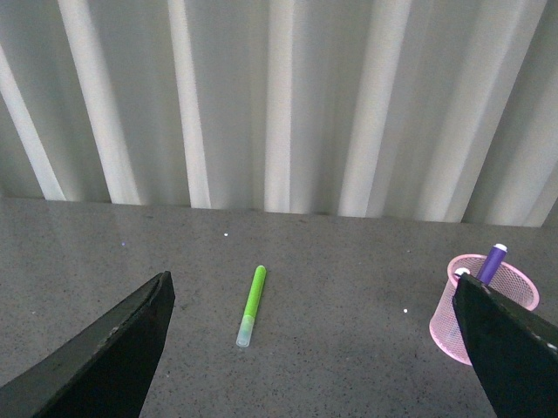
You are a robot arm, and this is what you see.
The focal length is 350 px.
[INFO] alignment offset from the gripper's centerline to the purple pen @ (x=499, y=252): 18.2 centimeters right, then 10.9 centimeters down
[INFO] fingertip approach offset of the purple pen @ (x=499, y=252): 16.5 centimeters
